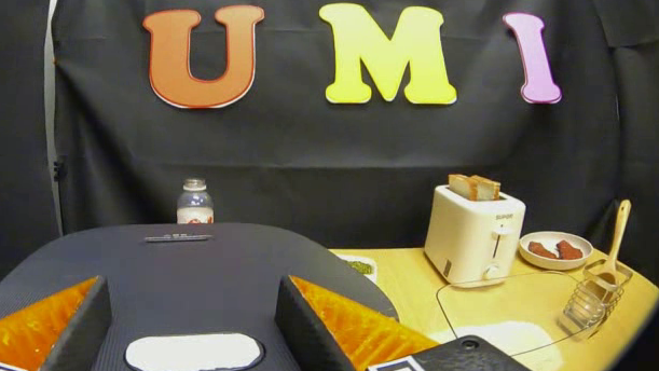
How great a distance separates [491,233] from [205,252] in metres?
0.438

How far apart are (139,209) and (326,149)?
49.3cm

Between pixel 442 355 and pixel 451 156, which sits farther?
pixel 451 156

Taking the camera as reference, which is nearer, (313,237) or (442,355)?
(442,355)

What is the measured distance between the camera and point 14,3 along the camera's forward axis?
1.515 feet

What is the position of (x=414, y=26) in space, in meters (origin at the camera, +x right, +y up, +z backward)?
(0.248, 0.429, -0.773)

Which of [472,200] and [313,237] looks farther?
[313,237]

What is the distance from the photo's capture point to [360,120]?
2.610 ft

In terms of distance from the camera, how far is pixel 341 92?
0.781 m

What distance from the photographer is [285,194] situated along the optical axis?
2.616ft

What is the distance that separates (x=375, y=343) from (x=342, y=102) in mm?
733

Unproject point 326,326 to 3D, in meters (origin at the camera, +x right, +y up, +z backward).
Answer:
(0.003, -0.056, -0.115)

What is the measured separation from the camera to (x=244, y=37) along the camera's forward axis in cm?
72.7

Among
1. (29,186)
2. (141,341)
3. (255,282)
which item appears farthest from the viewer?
(29,186)

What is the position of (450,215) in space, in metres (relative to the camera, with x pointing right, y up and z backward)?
(0.215, -0.061, -0.576)

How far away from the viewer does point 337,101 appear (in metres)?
0.783

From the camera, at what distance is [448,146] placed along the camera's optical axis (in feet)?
2.700

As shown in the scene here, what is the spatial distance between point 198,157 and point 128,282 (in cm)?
64.1

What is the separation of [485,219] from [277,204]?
0.479m

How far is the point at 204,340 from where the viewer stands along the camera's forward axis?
0.404 ft

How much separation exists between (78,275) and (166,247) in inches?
2.77

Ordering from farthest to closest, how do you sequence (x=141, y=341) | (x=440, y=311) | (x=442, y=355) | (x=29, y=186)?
(x=29, y=186) > (x=440, y=311) > (x=141, y=341) > (x=442, y=355)

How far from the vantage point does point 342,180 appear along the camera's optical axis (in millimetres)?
808
